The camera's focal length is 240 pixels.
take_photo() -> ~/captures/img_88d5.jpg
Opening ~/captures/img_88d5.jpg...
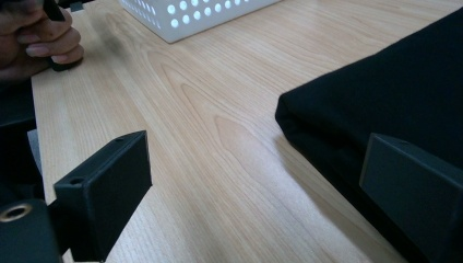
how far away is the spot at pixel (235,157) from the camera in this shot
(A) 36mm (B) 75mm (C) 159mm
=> C
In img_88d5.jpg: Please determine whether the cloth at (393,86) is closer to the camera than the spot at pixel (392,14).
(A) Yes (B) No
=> A
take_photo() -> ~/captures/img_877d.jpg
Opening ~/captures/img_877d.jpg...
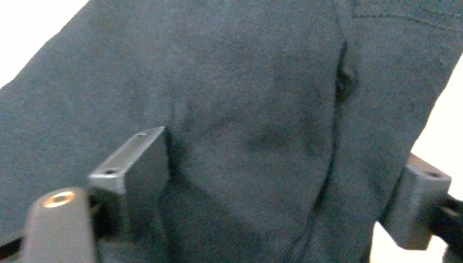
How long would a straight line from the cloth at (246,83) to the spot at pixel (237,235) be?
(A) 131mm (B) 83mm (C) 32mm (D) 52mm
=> D
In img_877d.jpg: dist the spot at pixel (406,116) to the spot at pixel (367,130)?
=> 14mm
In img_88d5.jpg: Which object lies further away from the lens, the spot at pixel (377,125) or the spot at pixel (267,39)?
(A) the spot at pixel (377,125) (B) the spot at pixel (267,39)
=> B
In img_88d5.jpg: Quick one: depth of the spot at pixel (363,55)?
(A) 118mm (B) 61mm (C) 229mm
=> C
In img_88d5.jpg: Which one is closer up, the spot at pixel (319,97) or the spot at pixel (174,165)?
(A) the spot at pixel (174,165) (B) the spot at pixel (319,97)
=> B
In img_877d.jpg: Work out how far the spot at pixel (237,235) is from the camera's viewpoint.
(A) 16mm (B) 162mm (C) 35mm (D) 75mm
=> D
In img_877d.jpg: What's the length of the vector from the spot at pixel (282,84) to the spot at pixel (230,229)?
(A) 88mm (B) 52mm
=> B
